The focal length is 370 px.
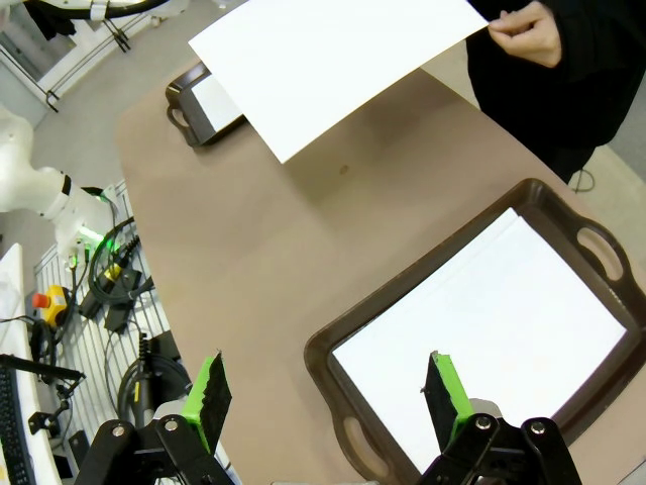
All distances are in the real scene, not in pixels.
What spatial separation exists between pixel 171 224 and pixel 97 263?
1.028 feet

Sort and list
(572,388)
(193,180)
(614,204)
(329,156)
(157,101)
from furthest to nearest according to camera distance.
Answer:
(614,204) → (157,101) → (193,180) → (329,156) → (572,388)

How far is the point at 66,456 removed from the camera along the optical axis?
640 mm

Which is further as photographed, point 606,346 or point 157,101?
point 157,101

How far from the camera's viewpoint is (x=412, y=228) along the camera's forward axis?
46.2cm

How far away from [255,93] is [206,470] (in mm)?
380

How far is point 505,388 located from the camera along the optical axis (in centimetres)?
34.5

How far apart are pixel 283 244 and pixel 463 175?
27.0cm

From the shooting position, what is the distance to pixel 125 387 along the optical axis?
0.641 m

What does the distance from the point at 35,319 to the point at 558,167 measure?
1.324 meters

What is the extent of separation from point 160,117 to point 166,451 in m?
0.830

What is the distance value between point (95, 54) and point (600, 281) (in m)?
4.187

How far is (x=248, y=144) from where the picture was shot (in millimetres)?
622

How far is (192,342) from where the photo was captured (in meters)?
0.509

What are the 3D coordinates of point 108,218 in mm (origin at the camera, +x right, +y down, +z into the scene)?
(-511, -89, 810)

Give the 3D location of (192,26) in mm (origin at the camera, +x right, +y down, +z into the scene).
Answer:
(-1005, -1863, 2494)

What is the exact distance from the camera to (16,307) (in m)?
0.776

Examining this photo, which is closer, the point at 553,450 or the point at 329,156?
the point at 553,450

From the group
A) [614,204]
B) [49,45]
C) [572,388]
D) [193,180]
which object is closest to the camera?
[572,388]

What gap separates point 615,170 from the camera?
44.89 inches

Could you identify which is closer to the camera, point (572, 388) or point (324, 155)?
point (572, 388)

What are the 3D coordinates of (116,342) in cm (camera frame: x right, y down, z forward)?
(-43.5, 19.1, 71.1)

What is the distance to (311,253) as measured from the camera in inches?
19.63
